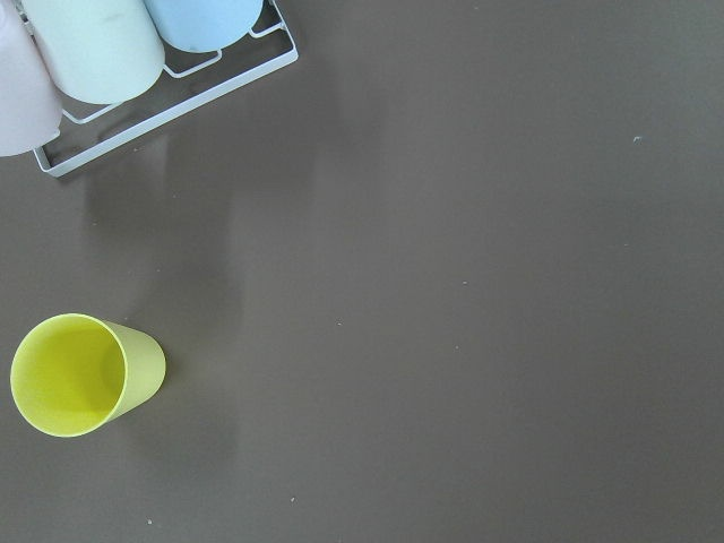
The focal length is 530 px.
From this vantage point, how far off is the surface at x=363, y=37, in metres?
Depth: 0.437 metres.
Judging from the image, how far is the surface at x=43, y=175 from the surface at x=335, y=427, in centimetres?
Around 31.7 centimetres, point to point.
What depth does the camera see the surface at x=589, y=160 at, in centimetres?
I'd say 41.3 centimetres.
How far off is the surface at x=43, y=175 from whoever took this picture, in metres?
Around 0.437 metres.
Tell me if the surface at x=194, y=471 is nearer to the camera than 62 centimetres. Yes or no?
yes
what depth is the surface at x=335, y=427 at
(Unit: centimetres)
Estimated at 39.8 centimetres.
